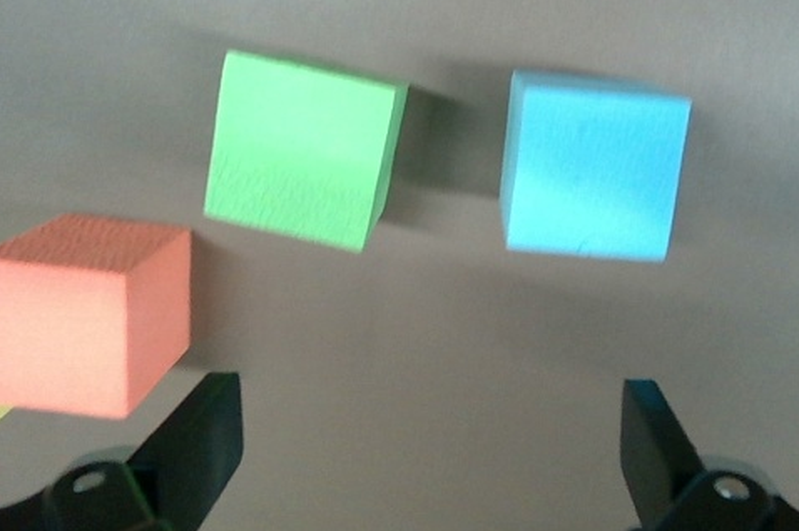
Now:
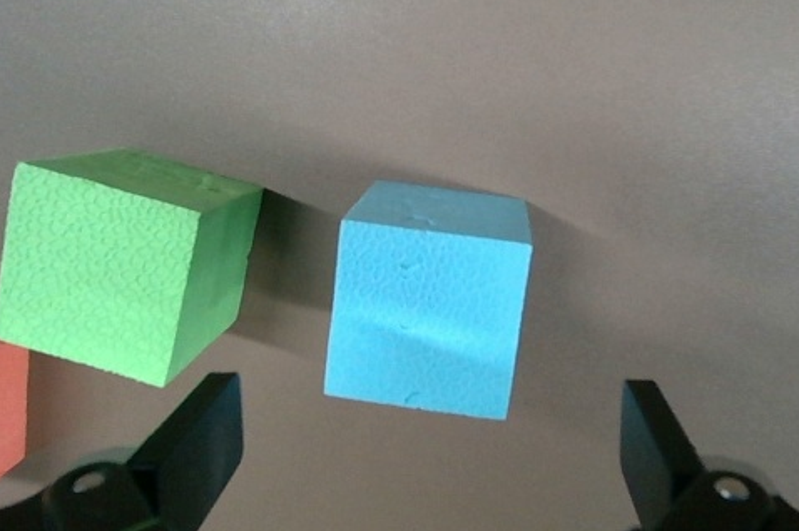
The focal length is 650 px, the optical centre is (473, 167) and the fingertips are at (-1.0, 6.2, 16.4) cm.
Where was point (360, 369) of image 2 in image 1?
[540, 222]
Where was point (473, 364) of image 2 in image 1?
[638, 211]
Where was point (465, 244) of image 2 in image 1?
[632, 107]
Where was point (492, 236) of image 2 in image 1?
[654, 98]
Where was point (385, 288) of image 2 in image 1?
[563, 148]
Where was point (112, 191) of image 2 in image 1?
[315, 74]
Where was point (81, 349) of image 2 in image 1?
[286, 222]
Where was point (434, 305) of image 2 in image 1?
[606, 161]
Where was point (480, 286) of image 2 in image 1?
[646, 142]
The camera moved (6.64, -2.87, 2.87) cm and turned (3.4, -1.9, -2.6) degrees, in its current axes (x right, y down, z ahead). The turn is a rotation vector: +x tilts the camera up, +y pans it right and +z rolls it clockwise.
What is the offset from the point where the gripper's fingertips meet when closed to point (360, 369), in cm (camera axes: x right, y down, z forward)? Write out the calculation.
Same point in image 1: (540, 222)
Lens distortion: small
Without the rotation = (540, 222) rotated by (-3.4, 1.9, 2.6) degrees = (559, 265)
Disparity in x = 559 - 360 = 199 px
Pixels from centre = 559 - 473 = 86 px
Depth = (focal length · move right - pixels from centre · move ahead) / disparity = (650 · 6.64 - 86 · 2.87) / 199 = (4316 - 246.82) / 199 = 4069.18 / 199 = 20.4 cm
Right of the camera = (x - centre x) · depth / focal length = (360 - 473) · 20.4 / 650 = -3.5 cm
Down from the camera = (y - centre y) · depth / focal length = (369 - 167) · 20.4 / 650 = 6.3 cm
From the fingertips = (right, down, depth) - fingertips = (-3.5, 6.3, 20.4) - (-1.0, 6.2, 16.4) = (-2.5, 0.1, 4.0) cm
If I closed now, would that point be between the fingertips? no
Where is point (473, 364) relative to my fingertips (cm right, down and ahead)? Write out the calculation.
Same point in image 1: (638, 211)
Lens distortion: small
Without the rotation = (638, 211) rotated by (-3.4, 1.9, 2.6) degrees = (659, 259)
Disparity in x = 659 - 473 = 186 px
Pixels from centre = 659 - 473 = 186 px
Depth = (focal length · move right - pixels from centre · move ahead) / disparity = (650 · 6.64 - 186 · 2.87) / 186 = (4316 - 533.82) / 186 = 3782.18 / 186 = 20.3 cm
Right of the camera = (x - centre x) · depth / focal length = (473 - 473) · 20.3 / 650 = 0.0 cm
Down from the camera = (y - centre y) · depth / focal length = (364 - 167) · 20.3 / 650 = 6.2 cm
From the fingertips = (right, down, depth) - fingertips = (0.0, 6.2, 20.3) - (-1.0, 6.2, 16.4) = (1.0, 0.0, 3.9) cm
If I closed now, would that point be between the fingertips? no
